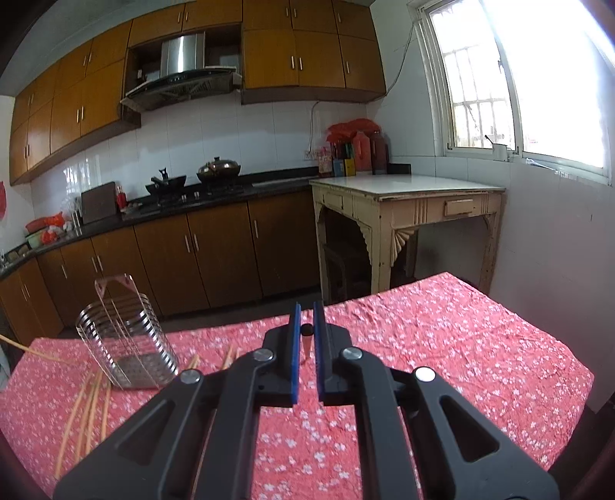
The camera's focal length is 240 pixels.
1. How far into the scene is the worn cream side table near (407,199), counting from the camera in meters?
Approximately 0.67 m
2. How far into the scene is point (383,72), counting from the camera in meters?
Approximately 1.41 m
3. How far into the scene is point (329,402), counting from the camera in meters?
Approximately 0.07 m
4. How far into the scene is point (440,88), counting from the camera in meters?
Approximately 1.06 m
